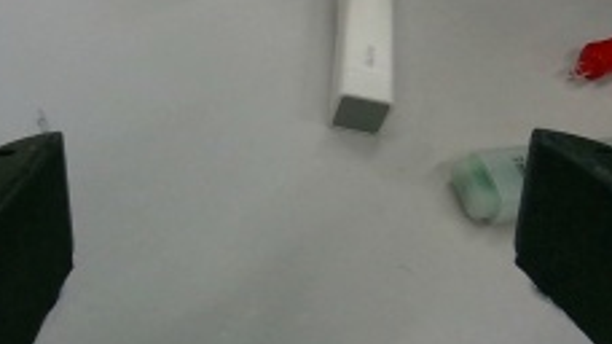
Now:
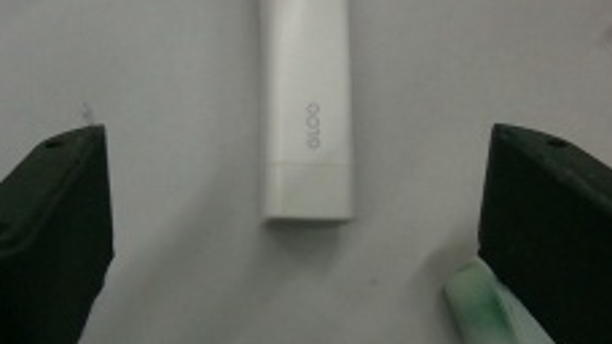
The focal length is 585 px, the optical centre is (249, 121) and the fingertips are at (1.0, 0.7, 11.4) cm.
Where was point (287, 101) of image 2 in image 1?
[354, 42]
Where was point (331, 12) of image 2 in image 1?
[384, 9]
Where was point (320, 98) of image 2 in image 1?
[376, 44]
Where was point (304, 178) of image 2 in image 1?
[363, 78]
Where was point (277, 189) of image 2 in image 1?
[346, 81]
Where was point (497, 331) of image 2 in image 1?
[484, 189]
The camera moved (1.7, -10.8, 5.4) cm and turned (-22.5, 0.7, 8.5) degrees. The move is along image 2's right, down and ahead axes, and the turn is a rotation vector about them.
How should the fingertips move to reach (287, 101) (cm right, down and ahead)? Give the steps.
Match in image 1: (354, 42)
Lens distortion: small
Without the rotation = (354, 42) rotated by (22.5, -0.7, -8.5) degrees = (328, -236)
Parallax in y = -236 - 101 = -337 px
Pixels from centre = -236 - 121 = -357 px
Depth = (focal length * move down - pixels from centre * move ahead) / parallax = (585 * (-10.8) - (-357) * 5.4) / (-337) = (-6318 - (-1927.8)) / (-337) = -4390.2 / (-337) = 13.0 cm
Right of the camera = (x - centre x) * depth / focal length = (287 - 249) * 13.0 / 585 = 0.8 cm
Down from the camera = (y - centre y) * depth / focal length = (101 - 121) * 13.0 / 585 = -0.4 cm
From the fingertips = (right, down, depth) - fingertips = (0.8, -0.4, 13.0) - (1.0, 0.7, 11.4) = (-0.2, -1.1, 1.6) cm
Would the fingertips close on that exact spot? no
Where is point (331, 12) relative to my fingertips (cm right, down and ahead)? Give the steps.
Match in image 1: (384, 9)
Lens distortion: small
Without the rotation = (384, 9) rotated by (22.5, -0.7, -8.5) degrees = (360, -286)
Parallax in y = -286 - 12 = -298 px
Pixels from centre = -286 - 121 = -407 px
Depth = (focal length * move down - pixels from centre * move ahead) / parallax = (585 * (-10.8) - (-407) * 5.4) / (-298) = (-6318 - (-2197.8)) / (-298) = -4120.2 / (-298) = 13.8 cm
Right of the camera = (x - centre x) * depth / focal length = (331 - 249) * 13.8 / 585 = 1.9 cm
Down from the camera = (y - centre y) * depth / focal length = (12 - 121) * 13.8 / 585 = -2.6 cm
From the fingertips = (right, down, depth) - fingertips = (1.9, -2.6, 13.8) - (1.0, 0.7, 11.4) = (0.9, -3.3, 2.4) cm
Would the fingertips close on that exact spot? no
